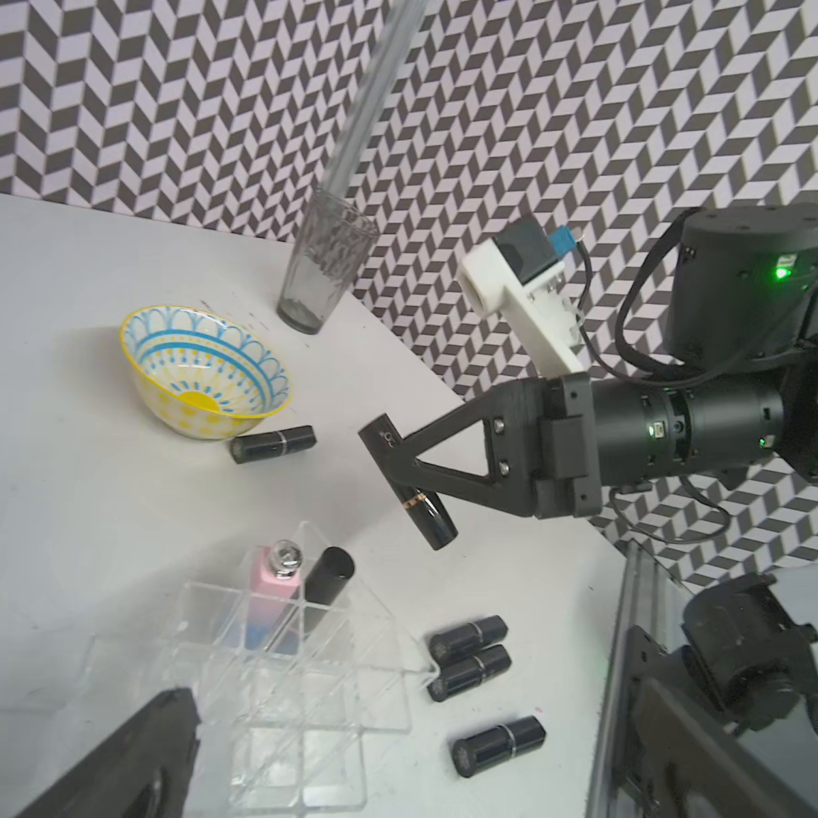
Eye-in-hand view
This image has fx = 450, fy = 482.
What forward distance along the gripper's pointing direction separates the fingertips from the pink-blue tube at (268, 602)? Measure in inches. Something like 4.4 in.
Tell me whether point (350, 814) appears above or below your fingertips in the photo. In the photo, point (350, 814) is below the fingertips.
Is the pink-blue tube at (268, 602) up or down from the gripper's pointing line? To aim directly at the pink-blue tube at (268, 602), the end effector must shift, in its own frame, down.
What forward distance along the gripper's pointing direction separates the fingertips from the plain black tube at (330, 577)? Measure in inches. Something like 4.8 in.
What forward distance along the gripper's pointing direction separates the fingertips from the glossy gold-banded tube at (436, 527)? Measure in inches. Something like 5.8 in.
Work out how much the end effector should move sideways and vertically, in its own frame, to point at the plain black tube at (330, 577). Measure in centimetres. To center the plain black tube at (330, 577) on the tool axis, the gripper moves 3.5 cm left and 8.1 cm down.
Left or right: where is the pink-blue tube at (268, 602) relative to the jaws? Going by the photo, left.
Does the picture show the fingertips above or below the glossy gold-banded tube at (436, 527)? In the picture, the fingertips are below the glossy gold-banded tube at (436, 527).
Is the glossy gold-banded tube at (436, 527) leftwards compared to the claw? no
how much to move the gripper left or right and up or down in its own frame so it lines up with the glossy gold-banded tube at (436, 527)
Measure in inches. The gripper should go 0.9 in right and 2.8 in down.
